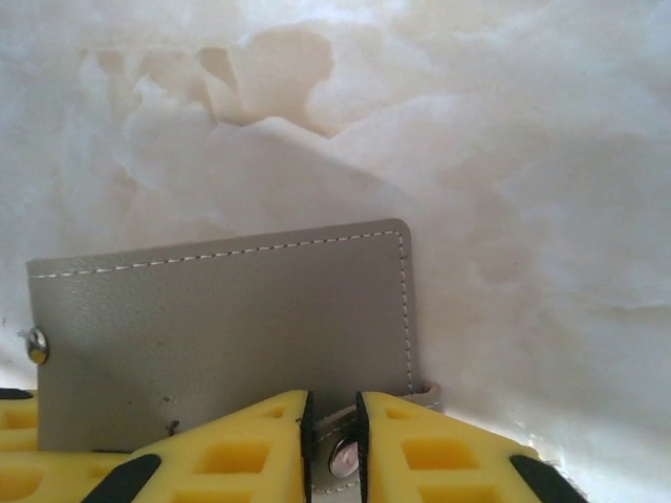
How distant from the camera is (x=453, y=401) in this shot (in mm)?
108

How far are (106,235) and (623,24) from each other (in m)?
0.15

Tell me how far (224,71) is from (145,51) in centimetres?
2.8

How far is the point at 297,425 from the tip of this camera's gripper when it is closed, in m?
0.02

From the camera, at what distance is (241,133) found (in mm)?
116

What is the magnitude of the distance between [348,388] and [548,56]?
8.9cm

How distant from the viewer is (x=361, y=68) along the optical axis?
0.343ft

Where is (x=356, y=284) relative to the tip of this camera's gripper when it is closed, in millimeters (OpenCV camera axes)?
(4, -29, 3)

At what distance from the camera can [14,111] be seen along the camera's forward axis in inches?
5.46

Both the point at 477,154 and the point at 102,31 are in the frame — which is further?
the point at 102,31

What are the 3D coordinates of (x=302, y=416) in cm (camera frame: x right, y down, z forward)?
(-0.6, 3.0, 7.7)

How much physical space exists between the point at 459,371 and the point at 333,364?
3.5 centimetres

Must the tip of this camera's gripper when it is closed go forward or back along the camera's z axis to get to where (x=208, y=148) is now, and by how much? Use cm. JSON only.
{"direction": "forward", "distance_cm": 2.6}

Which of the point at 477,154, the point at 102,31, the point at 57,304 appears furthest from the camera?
the point at 102,31

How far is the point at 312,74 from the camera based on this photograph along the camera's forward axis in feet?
0.35

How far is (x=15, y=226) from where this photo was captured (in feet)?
0.48

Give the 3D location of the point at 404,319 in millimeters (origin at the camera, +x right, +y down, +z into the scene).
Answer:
(17, 16, 104)

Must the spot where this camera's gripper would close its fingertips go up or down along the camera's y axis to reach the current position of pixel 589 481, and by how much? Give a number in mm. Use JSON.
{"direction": "down", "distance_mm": 21}

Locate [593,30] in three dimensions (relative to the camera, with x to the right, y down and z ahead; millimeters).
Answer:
(57, -49, 89)

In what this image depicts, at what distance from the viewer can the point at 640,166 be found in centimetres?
9.0

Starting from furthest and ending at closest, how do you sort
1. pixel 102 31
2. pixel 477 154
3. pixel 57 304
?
1. pixel 102 31
2. pixel 477 154
3. pixel 57 304

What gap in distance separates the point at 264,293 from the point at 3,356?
133 mm

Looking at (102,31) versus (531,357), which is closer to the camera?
(531,357)

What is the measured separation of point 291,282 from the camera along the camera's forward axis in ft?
0.30

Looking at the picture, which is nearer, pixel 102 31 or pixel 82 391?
pixel 82 391

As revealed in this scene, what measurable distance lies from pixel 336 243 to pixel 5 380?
0.15 m

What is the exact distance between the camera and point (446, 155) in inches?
3.99
